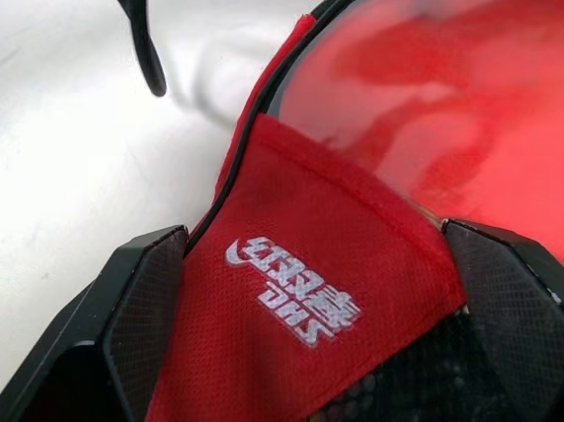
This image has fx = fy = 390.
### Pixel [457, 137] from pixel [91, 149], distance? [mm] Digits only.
137

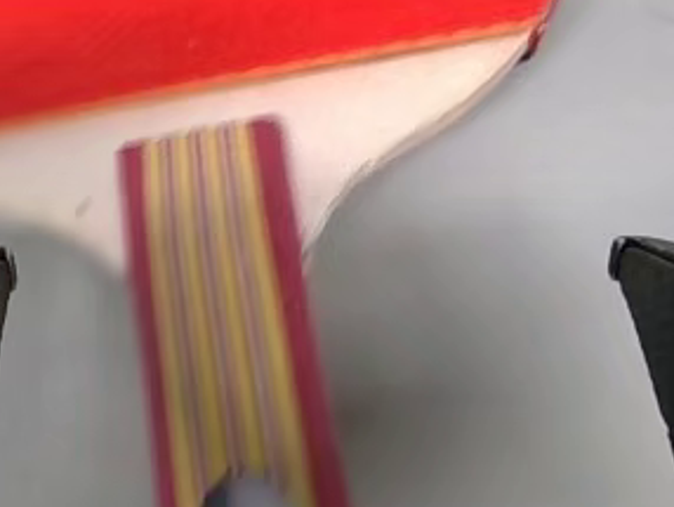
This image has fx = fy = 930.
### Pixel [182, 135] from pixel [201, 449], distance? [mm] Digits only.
47

